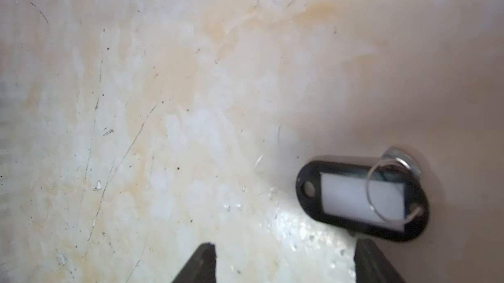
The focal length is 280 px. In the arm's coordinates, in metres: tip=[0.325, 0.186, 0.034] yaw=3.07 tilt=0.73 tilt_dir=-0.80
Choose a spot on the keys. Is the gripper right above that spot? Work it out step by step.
Keys: at (359, 200)
Where the gripper would land: (312, 239)
Gap right in the picture: about 0.021 m
Gap up in the picture: about 0.020 m
Picture right, in the arm's axes = (cos(yaw), sin(yaw)) = (cos(3.07), sin(3.07)) = (-0.997, 0.072)
Picture up, in the arm's axes = (-sin(yaw), cos(yaw)) = (-0.072, -0.997)
Move = gap right * picture right + gap up * picture up = 0.021 * (-0.997, 0.072) + 0.020 * (-0.072, -0.997) = (-0.022, -0.018) m
Goal = tip + move = (0.325, 0.186) + (-0.022, -0.018) = (0.303, 0.168) m
Distance to move = sqrt((-0.022)^2 + (-0.018)^2) = 0.028 m
Lined up (within 0.02 m)? 0.028 >= 0.02, so no
